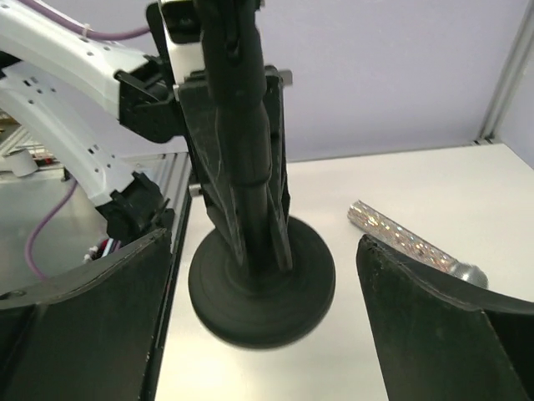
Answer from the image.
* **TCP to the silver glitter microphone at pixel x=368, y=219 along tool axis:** 10 in
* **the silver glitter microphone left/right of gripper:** right
